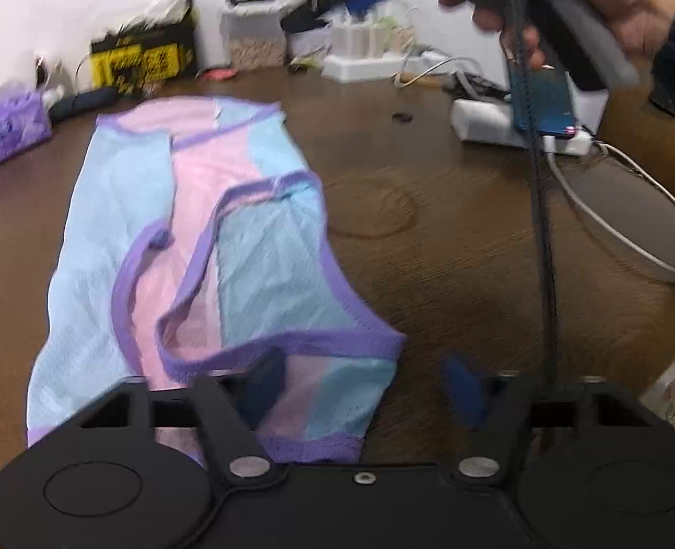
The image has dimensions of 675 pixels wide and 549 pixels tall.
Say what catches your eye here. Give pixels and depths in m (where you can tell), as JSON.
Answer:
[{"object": "garment", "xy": [209, 250], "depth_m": 0.230}, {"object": "dark wood-grain bench", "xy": [460, 250], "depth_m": 0.245}, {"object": "yellow-and-black box", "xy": [143, 59], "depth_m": 0.541}, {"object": "purple tissue pack", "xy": [8, 133]}]

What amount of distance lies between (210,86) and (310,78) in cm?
16.2

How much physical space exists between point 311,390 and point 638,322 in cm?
20.6

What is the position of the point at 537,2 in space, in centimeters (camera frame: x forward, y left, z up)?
(16.2, -11.2, 15.6)

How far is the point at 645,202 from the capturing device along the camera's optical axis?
31.1cm

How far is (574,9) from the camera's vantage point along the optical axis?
152 mm

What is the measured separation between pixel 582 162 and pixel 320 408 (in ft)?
1.29

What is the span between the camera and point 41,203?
29.5 cm

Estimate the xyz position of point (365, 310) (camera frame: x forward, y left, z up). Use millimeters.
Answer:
(194, -14, -18)

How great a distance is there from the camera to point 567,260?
0.24 m

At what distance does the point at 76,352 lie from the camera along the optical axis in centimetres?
17.1

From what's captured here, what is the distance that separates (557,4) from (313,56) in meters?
0.59

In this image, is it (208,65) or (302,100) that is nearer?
(302,100)

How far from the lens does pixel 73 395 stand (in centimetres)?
15.3

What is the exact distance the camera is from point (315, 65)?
2.068 ft

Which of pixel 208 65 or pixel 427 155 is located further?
pixel 208 65

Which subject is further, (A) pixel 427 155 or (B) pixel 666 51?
(A) pixel 427 155

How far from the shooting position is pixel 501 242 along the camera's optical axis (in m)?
0.25
